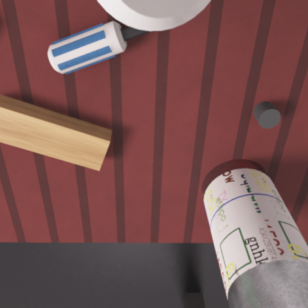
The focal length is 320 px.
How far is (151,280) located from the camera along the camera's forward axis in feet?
6.272

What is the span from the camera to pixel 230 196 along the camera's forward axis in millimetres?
263

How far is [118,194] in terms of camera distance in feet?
1.037

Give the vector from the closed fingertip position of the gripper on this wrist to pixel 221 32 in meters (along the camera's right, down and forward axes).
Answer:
(0.051, -0.116, 0.149)

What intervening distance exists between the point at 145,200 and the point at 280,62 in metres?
0.172

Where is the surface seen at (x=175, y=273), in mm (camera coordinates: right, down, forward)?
(125, 697, 1882)

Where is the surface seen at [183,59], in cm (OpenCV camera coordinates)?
(2.3, -7.2, 24.6)

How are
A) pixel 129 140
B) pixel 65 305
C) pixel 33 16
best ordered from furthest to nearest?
pixel 65 305 → pixel 129 140 → pixel 33 16

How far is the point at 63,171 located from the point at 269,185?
0.183 m

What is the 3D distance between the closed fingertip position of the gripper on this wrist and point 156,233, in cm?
26.7

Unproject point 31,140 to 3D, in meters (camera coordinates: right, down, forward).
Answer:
(-0.099, -0.011, 0.258)

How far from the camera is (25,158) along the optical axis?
0.289m

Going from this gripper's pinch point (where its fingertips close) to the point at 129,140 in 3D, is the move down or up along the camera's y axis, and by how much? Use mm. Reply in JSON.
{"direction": "up", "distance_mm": 39}

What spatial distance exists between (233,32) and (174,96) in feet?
0.209

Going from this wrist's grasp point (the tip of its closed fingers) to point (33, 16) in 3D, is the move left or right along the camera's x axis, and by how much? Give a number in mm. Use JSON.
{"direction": "left", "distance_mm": 84}

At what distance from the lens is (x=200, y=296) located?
1963mm

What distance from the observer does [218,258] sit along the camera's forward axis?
24.6 centimetres

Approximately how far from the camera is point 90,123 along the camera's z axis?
27.2 centimetres

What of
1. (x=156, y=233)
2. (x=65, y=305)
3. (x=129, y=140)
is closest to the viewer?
(x=129, y=140)

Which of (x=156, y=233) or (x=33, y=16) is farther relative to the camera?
(x=156, y=233)

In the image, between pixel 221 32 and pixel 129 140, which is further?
pixel 129 140

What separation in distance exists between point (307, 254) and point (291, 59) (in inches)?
5.60

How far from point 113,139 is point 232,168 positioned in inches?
4.28

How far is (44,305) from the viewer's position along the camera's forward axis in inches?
79.36

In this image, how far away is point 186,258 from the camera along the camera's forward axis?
71.28 inches

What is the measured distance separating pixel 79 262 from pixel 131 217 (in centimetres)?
161.5
